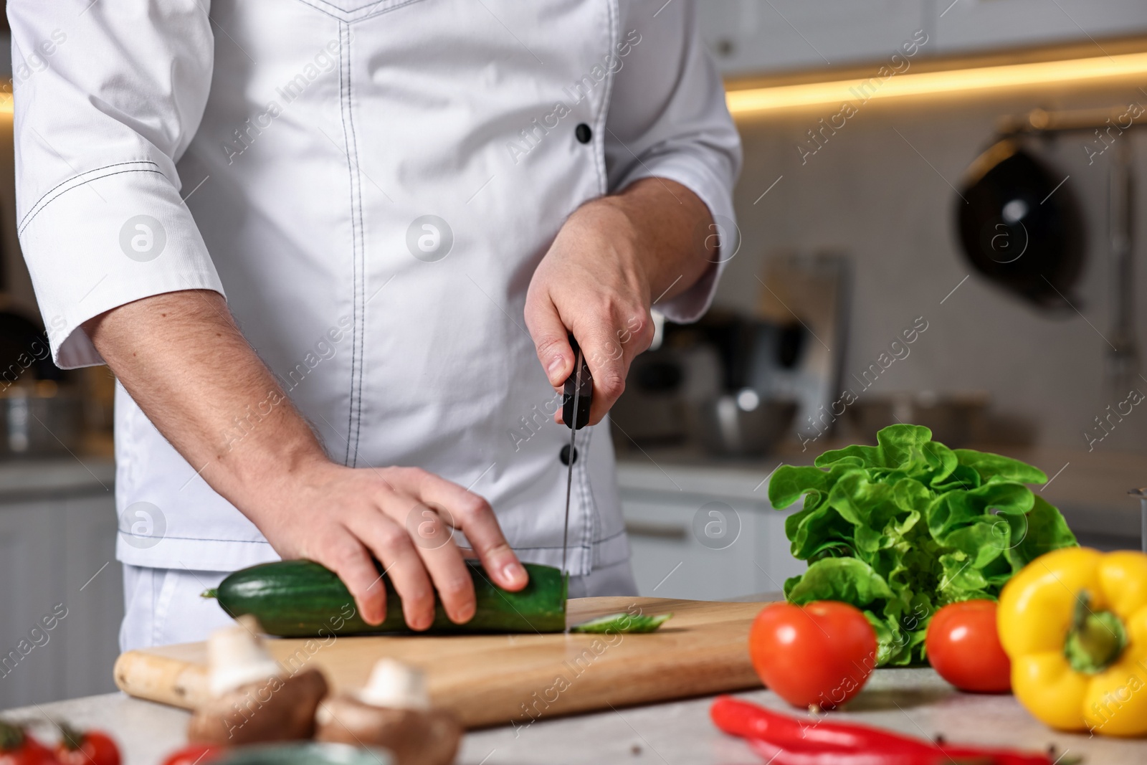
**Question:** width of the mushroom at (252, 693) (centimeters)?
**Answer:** Close to 5.7 cm.

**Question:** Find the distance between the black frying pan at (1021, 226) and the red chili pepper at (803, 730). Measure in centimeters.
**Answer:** 147.6 cm or so.

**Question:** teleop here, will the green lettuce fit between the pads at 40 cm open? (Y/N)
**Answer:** Y

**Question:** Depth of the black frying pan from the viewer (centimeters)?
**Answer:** 226.9 cm.

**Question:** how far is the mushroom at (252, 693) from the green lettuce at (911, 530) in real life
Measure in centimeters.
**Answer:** Best guess: 42.9 cm.

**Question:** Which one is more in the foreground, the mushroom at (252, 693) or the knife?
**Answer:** The mushroom, it seems.

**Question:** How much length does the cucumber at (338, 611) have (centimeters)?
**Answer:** Around 21.1 cm, longest side.

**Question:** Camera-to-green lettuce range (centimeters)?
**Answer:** Somewhere near 109.8 cm.

